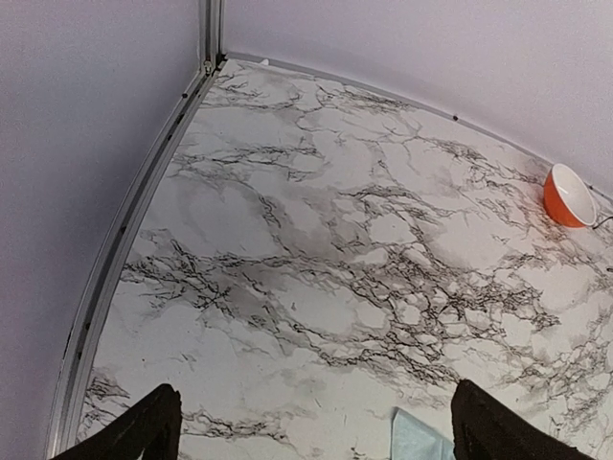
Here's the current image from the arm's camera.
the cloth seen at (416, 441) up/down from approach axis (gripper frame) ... 20.1cm down
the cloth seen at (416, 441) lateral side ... right
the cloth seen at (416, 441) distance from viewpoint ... 25.9cm
